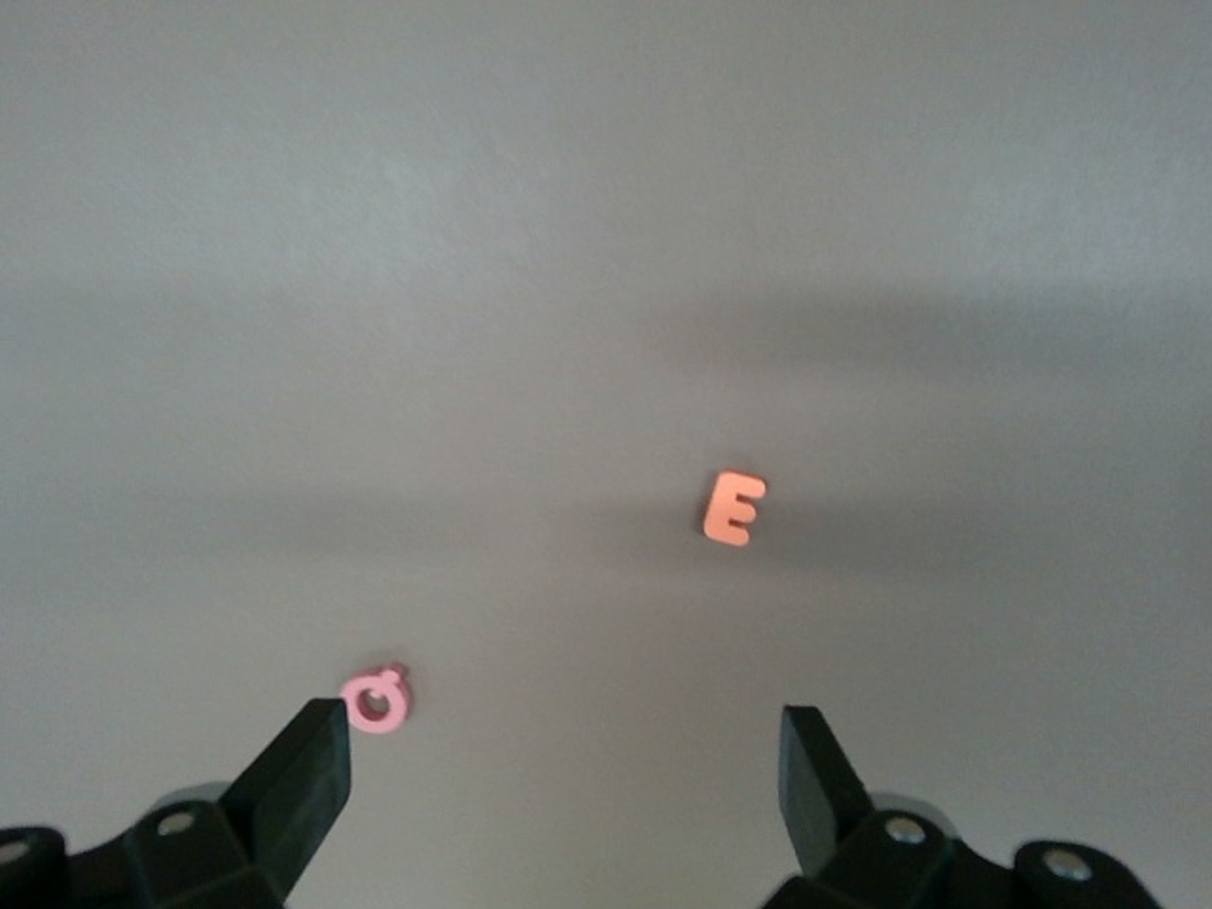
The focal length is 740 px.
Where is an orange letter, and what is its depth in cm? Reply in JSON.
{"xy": [731, 508], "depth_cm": 32.4}
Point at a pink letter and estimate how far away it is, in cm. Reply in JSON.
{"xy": [377, 701], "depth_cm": 36.9}
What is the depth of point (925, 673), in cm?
34.9
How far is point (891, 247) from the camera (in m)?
0.30
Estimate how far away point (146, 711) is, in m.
0.38
